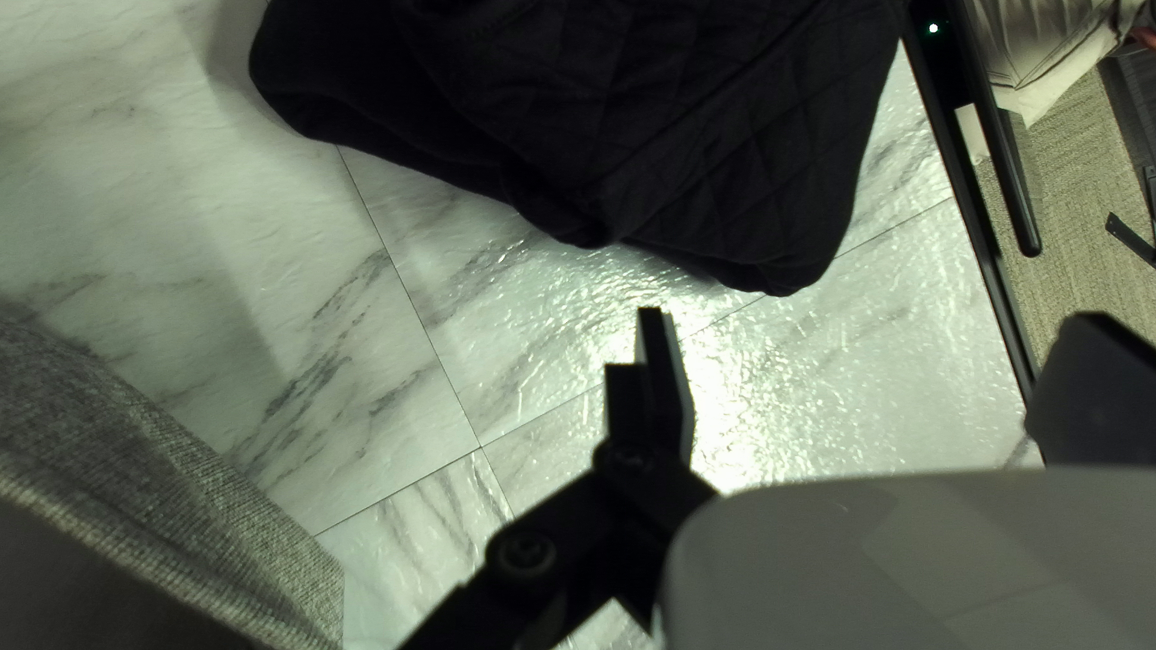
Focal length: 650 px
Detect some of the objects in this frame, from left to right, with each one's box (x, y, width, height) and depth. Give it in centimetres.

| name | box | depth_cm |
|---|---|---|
| gray fabric furniture | [0, 319, 343, 331] | 15.2 |
| black quilted jacket | [250, 0, 649, 295] | 22.7 |

